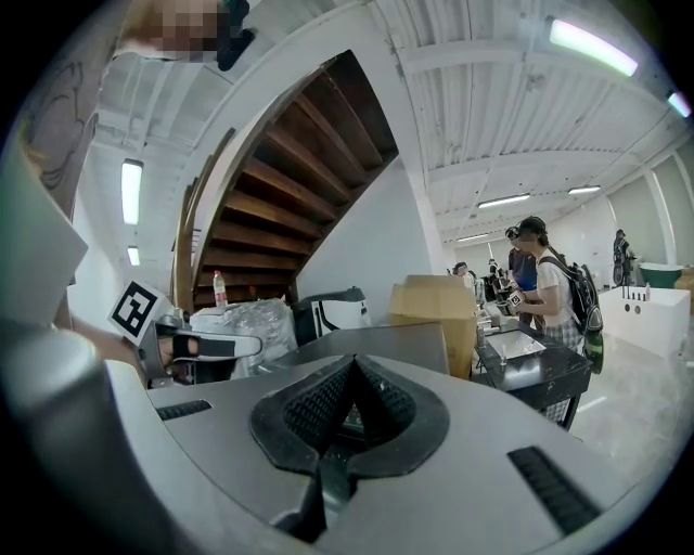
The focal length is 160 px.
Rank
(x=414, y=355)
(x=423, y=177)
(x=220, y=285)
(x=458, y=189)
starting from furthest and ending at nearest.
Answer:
(x=458, y=189), (x=423, y=177), (x=220, y=285), (x=414, y=355)

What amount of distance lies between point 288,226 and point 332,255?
0.643 metres

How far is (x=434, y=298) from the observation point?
1.002m

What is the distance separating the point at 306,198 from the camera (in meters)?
1.371

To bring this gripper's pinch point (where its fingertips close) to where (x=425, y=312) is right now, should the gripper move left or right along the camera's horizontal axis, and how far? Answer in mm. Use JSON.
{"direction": "right", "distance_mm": 445}

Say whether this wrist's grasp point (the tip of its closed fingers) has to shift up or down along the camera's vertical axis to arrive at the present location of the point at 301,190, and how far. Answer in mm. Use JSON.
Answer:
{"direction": "up", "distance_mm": 827}

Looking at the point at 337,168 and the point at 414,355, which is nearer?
the point at 414,355

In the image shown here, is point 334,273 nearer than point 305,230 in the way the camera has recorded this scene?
No

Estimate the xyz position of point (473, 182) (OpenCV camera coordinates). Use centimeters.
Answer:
(208.6, -166.3, 227.4)

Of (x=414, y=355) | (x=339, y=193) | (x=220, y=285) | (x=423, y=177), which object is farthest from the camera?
(x=423, y=177)

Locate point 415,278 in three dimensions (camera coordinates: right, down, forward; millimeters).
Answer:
(604, 12, 1563)

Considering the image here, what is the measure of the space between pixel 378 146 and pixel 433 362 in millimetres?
1964

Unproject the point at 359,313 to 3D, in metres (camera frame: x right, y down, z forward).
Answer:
(0.042, 0.328, 1.427)

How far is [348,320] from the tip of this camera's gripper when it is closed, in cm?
129.1

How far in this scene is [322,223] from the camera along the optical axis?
1891 millimetres

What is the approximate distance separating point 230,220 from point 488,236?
5.813 m

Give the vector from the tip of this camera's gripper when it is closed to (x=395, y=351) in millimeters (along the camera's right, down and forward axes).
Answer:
(136, 186, 380)

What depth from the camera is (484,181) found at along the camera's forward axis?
6.793ft

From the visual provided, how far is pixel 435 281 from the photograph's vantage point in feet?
4.139

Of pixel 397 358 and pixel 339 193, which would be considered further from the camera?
pixel 339 193

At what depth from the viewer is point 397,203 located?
5.425 feet

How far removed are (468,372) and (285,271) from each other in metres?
2.202

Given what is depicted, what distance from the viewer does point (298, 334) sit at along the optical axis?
4.786 ft

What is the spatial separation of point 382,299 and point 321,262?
0.866 meters

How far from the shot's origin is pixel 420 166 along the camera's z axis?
1628mm

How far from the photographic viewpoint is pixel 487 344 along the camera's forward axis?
857mm

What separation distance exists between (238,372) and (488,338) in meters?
1.552
